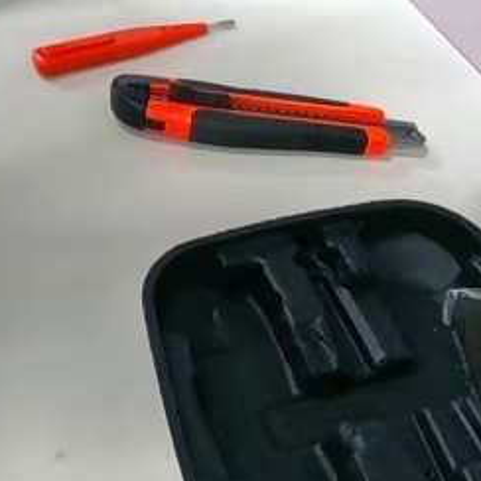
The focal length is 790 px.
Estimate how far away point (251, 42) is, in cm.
42.3
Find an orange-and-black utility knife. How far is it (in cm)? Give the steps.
Location: (207, 113)
Edges: (111, 100), (423, 144)
Size in the image = sqrt((423 - 111)**2 + (144 - 100)**2) = 315 px
True size ~ 14.6 cm
Depth = focal length * true size / size in the image = 790 * 14.6 / 315 = 36.6 cm
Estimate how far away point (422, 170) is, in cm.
35.4
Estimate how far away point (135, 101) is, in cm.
35.9
